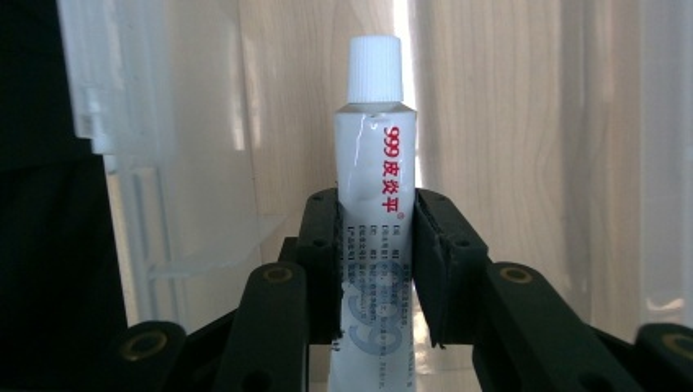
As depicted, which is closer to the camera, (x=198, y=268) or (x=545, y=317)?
(x=545, y=317)

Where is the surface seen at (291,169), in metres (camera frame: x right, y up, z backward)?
(-0.028, 0.014, -0.183)

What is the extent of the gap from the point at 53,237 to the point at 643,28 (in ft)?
1.081

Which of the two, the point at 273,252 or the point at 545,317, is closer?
the point at 545,317

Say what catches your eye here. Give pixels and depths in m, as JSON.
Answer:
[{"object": "white ointment tube", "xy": [373, 214], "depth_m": 0.094}]

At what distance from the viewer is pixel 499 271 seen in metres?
0.074

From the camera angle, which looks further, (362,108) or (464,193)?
(464,193)

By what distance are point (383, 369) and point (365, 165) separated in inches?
2.28

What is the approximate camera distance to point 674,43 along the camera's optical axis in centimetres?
18.5

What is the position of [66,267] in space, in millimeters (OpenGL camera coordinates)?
(-153, -39, -192)

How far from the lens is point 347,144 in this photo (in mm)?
92

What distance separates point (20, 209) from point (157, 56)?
106 mm

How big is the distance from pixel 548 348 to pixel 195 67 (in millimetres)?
185

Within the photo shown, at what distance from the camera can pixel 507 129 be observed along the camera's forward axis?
185 millimetres

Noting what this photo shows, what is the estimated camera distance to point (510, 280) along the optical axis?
0.234ft

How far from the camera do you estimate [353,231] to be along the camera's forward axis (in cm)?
9.5

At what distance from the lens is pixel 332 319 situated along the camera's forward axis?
8.1 centimetres

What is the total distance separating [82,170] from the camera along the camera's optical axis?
189mm
